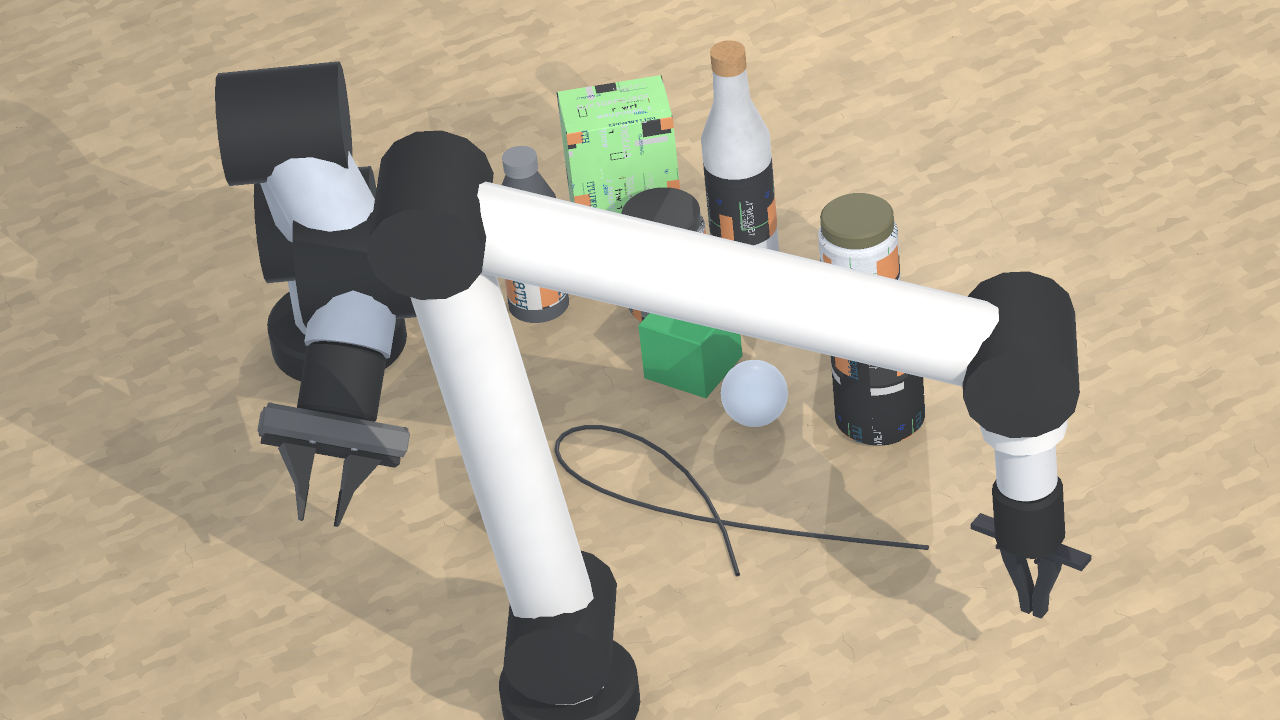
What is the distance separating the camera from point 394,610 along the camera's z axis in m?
3.293

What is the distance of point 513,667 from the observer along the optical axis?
310.1 centimetres

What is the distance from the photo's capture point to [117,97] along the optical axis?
152.44 inches

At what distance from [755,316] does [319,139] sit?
503 millimetres

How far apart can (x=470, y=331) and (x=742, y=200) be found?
659 mm

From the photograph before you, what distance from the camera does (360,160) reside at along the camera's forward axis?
3.762m

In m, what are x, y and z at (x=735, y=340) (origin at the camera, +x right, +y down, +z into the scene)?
(0.082, -0.017, 3.477)

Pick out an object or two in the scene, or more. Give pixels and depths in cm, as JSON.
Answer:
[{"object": "ball", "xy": [754, 393], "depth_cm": 338.9}, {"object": "bottle", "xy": [737, 156], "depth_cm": 348.7}]

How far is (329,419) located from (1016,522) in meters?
0.576

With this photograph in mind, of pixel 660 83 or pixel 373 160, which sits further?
pixel 373 160

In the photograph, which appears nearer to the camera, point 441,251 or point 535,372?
point 441,251

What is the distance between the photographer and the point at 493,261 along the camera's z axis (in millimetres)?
2859

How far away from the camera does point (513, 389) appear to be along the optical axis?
2952 mm

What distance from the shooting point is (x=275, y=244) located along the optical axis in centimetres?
343.0

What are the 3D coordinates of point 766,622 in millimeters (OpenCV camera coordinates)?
(102, 211, 3245)

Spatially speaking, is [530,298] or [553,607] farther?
[530,298]

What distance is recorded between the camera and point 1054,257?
3566mm

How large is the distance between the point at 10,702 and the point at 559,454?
50.8 centimetres
